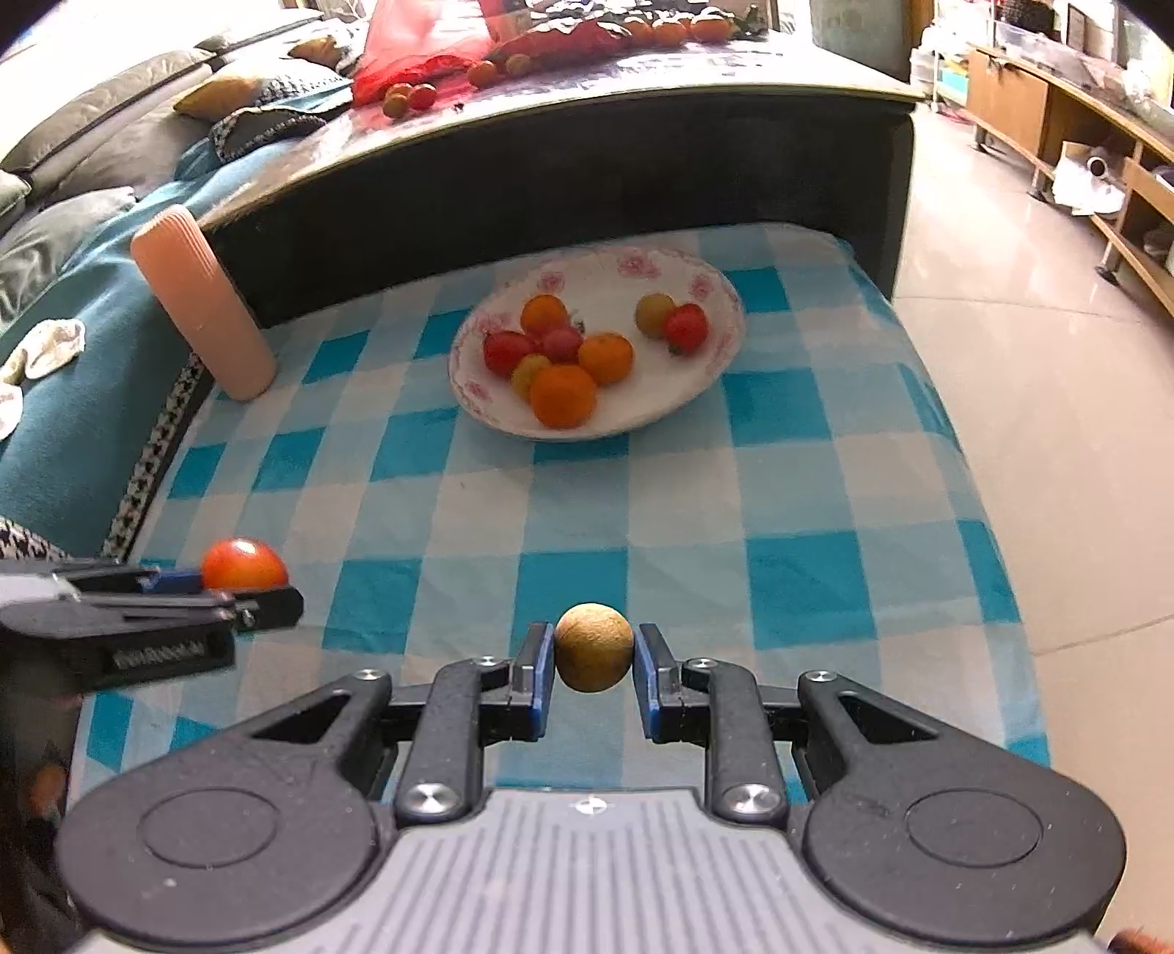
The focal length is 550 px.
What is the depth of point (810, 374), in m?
0.307
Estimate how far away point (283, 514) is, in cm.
33.5
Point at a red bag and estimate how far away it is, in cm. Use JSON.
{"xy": [417, 66], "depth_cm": 58.8}
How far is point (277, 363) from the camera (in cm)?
44.8
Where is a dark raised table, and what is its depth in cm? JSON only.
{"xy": [557, 169], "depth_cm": 36.1}
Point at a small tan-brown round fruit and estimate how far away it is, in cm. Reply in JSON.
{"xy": [593, 646], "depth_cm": 13.0}
